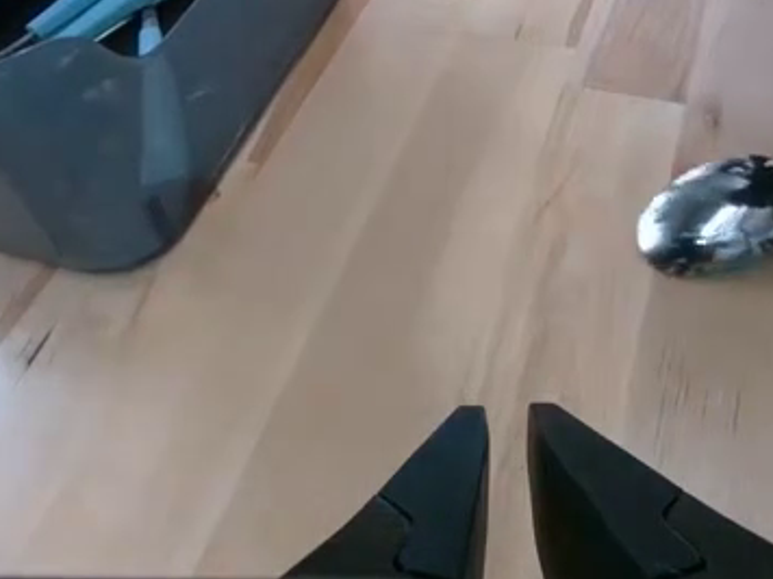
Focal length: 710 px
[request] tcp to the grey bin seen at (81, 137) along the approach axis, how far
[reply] Roughly 8.5 cm.
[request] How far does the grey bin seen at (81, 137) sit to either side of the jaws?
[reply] Best guess: 10.4 cm left.
